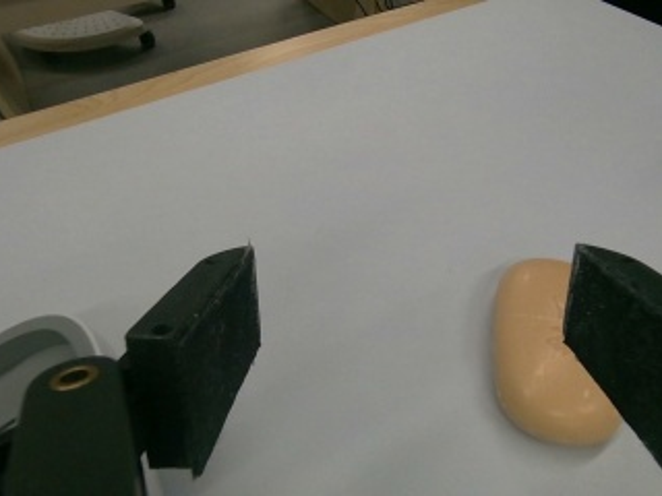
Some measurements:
How far is the spot at pixel 329,418 from me, looking through this camera, in metres? Return JSON. Answer: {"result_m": 0.202}
Tell me the distance between the camera and the spot at pixel 292,94. Give it in metres. Return JSON. Answer: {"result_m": 0.374}
Between the spot at pixel 81,251 and the spot at pixel 218,160, which is at greater depth? Return JSON. Answer: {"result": "spot at pixel 218,160"}
Need to know the nearer one: the spot at pixel 418,269 or the spot at pixel 348,40. Return JSON. Answer: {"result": "spot at pixel 418,269"}
